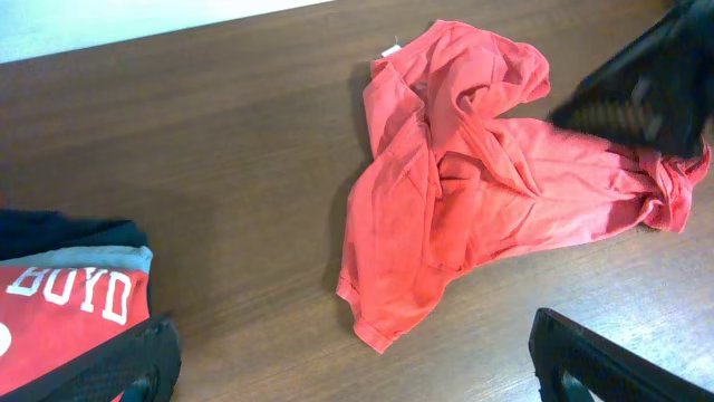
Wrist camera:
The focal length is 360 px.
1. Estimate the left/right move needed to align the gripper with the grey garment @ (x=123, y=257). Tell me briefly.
22.6 centimetres to the left, roughly.
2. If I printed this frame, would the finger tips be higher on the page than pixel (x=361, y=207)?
No.
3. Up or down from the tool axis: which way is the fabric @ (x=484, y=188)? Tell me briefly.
Shift down.
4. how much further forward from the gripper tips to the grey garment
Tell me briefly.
21.5 centimetres more.
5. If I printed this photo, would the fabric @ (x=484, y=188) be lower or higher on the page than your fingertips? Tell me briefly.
In the photo, the fabric @ (x=484, y=188) appears higher than the fingertips.
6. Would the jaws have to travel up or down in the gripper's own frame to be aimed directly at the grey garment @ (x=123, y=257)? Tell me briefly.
Go down.
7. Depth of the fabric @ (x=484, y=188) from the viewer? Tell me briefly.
Around 48.2 centimetres.
